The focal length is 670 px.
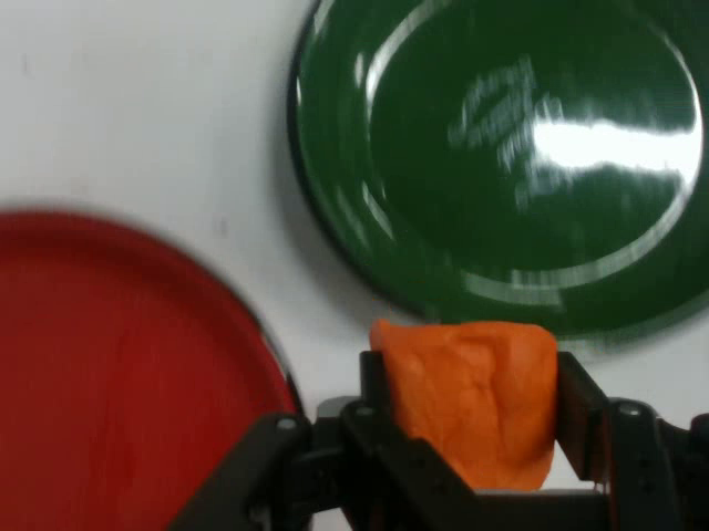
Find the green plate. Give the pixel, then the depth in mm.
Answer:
[497,155], 312 mm

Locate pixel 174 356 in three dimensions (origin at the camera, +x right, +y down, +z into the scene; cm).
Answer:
(-7.9, 4.0, 29.5)

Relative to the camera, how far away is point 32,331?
29.6 cm

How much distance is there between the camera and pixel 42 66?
0.322m

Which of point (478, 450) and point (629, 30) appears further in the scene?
point (629, 30)

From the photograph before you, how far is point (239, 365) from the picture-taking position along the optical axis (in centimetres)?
28.7

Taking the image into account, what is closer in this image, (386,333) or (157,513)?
(386,333)

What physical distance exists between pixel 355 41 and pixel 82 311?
17.4cm

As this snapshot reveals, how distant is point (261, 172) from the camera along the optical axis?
12.42 inches

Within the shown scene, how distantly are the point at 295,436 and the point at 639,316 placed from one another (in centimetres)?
21.6

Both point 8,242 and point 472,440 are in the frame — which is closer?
point 472,440

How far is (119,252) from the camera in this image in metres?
0.289

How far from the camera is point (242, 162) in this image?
31.6cm

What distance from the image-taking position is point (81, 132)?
31.8 centimetres

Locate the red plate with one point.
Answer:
[111, 366]

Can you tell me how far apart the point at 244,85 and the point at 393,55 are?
7.2cm

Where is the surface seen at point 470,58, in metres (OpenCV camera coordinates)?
(0.054, -0.098, 0.319)

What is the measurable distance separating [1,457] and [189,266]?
0.117 meters

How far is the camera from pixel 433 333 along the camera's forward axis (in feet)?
0.562
